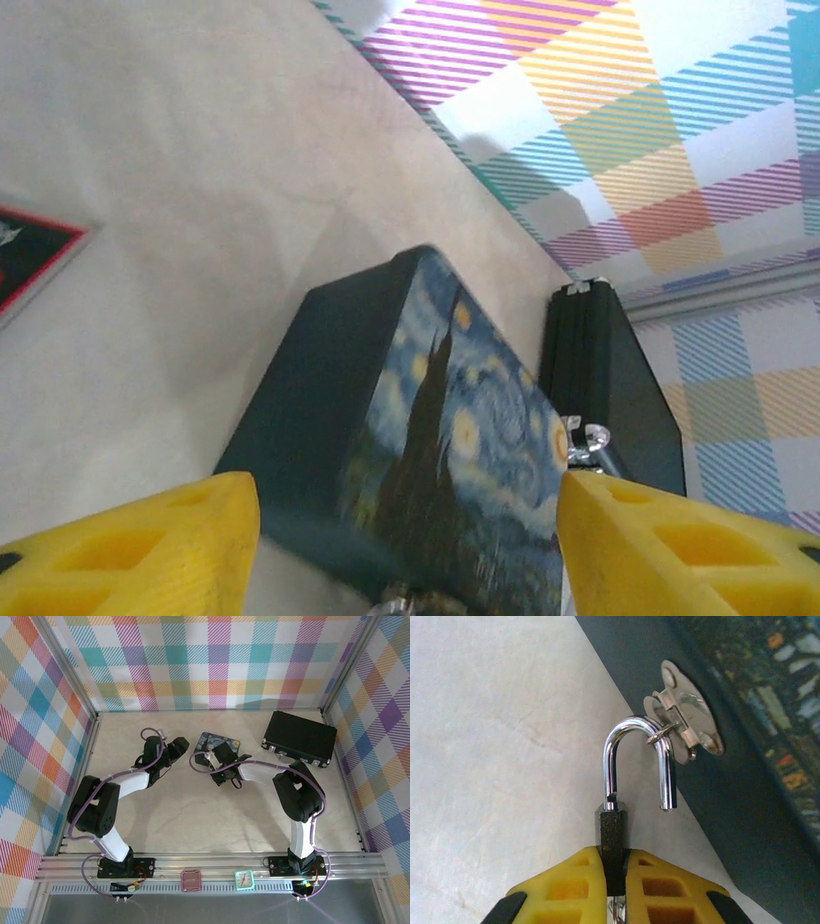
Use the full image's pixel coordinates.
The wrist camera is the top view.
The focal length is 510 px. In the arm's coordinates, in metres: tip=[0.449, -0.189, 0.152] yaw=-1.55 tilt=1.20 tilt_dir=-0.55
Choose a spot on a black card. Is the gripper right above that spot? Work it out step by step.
Black card: pixel (26, 257)
Going straight down, the gripper lands at: (80, 523)
Gap right in the picture ≈ -0.040 m
Gap up in the picture ≈ 0.077 m
Picture right, in the arm's axes = (cos(yaw), sin(yaw)) = (cos(-1.55), sin(-1.55)) = (0.021, -1.000)
Picture up, in the arm's axes = (-sin(yaw), cos(yaw)) = (1.000, 0.021)
Move = gap right × picture right + gap up × picture up = -0.040 × (0.021, -1.000) + 0.077 × (1.000, 0.021) = (0.076, 0.042) m
Target = tip + move = (0.449, -0.189) + (0.076, 0.042) = (0.525, -0.147) m
Distance to move = √(0.076² + 0.042²) = 0.087 m
Lined up (within 0.02 m)? 0.087 ≥ 0.02, so no
